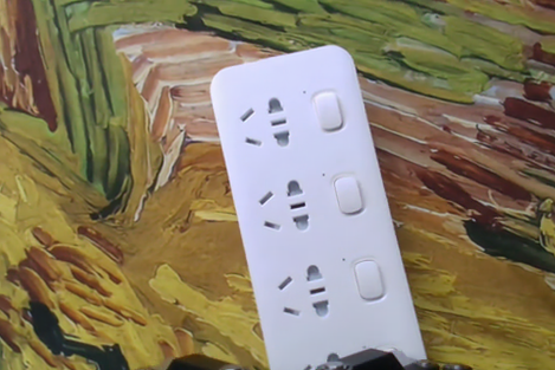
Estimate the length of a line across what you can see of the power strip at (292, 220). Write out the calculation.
Actual size: about 7.1 cm
Endpoints: (241, 232), (388, 200)
Size in pixels = sqrt((388 - 241)^2 + (232 - 200)^2) = 150 px
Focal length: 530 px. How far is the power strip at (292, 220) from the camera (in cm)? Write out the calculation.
Depth = focal length * actual size / size in pixels = 530 * 7.1 / 150 = 25.1 cm
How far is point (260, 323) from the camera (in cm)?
24.7
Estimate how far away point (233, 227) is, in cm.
27.8
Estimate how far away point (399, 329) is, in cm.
24.8
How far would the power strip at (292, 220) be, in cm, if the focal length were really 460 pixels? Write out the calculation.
Depth = focal length * actual size / size in pixels = 460 * 7.1 / 150 = 21.8 cm
